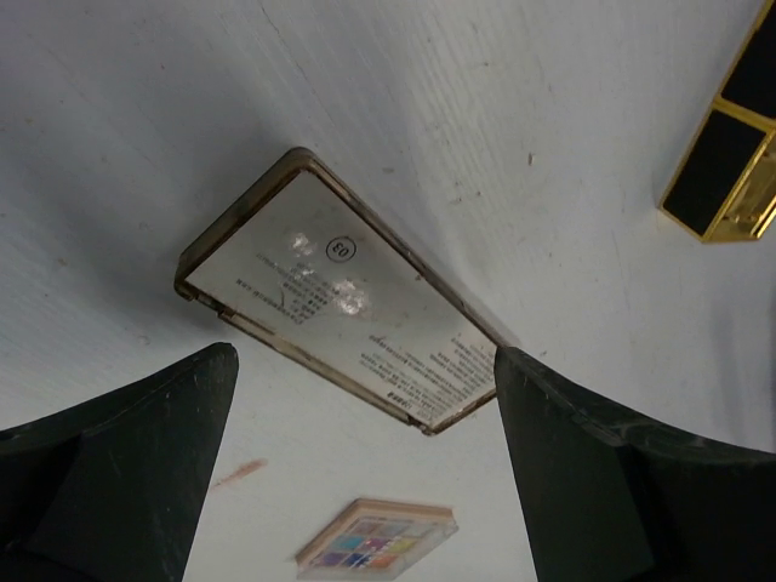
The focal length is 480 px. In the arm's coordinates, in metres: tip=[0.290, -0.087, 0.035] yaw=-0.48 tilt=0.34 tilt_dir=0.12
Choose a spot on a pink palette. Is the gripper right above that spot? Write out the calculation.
Pink palette: pixel (376, 538)
Spot straight below the gripper: (356, 333)
Offset right in the picture: about 0.009 m
Offset up in the picture: about -0.181 m
Picture right, in the arm's axes = (cos(yaw), sin(yaw)) = (cos(-0.48), sin(-0.48)) = (0.887, -0.462)
Picture up, in the arm's axes = (-sin(yaw), cos(yaw)) = (0.462, 0.887)
Move = offset right * picture right + offset up * picture up = 0.009 * (0.887, -0.462) + (-0.181) * (0.462, 0.887) = (-0.076, -0.165) m
New position = tip + move = (0.290, -0.087) + (-0.076, -0.165) = (0.214, -0.252) m
Length of the move = sqrt((-0.076)^2 + (-0.165)^2) = 0.182 m
Lined up (within 0.02 m)? 0.182 >= 0.02, so no
